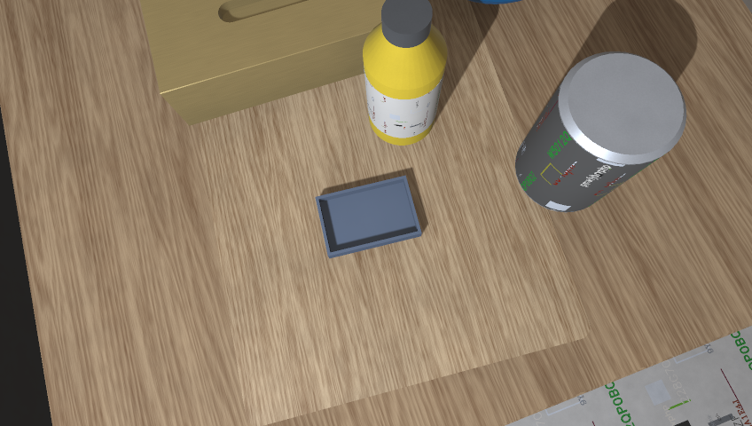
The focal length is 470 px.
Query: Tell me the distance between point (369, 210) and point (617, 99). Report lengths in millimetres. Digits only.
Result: 188
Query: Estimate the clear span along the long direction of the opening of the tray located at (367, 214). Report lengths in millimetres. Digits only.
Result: 69
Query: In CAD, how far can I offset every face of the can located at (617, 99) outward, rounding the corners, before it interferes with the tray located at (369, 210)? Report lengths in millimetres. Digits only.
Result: 86
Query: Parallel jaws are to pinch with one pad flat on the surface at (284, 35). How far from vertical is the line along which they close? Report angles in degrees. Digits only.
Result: 0
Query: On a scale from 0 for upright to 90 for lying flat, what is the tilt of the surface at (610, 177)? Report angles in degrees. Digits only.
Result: 0
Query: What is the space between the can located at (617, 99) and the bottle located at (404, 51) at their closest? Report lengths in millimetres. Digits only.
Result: 72
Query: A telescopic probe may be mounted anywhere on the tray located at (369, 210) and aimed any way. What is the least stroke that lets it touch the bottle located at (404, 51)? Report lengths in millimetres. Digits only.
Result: 30
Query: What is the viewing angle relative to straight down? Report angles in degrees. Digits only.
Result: 16
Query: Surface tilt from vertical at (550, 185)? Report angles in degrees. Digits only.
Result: 0
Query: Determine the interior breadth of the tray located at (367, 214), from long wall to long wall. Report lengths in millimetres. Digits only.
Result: 44
